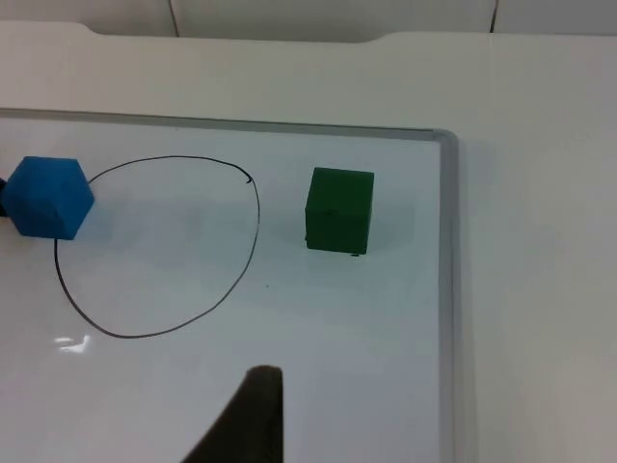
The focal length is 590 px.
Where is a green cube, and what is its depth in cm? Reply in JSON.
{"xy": [339, 203], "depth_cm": 44.9}
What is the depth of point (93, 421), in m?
0.398
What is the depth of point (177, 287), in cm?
46.8
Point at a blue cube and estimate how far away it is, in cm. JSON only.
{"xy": [48, 198], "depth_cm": 47.0}
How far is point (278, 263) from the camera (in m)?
0.478
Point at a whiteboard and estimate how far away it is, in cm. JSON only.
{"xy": [357, 328], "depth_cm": 43.4}
